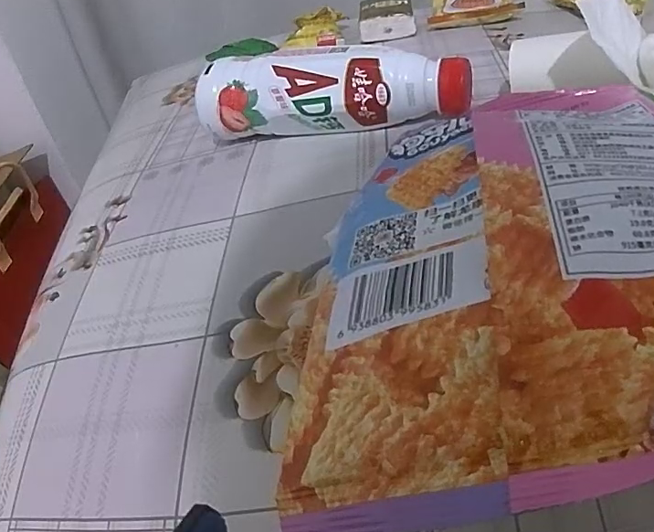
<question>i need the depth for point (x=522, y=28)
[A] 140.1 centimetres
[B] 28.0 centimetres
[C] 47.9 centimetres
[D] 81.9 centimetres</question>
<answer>C</answer>
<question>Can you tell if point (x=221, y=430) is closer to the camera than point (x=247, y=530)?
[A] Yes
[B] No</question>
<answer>B</answer>
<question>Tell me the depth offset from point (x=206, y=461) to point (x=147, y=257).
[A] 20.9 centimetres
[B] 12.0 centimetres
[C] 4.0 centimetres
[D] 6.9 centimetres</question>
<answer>B</answer>
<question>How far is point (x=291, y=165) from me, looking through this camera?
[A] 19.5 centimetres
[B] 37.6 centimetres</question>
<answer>B</answer>
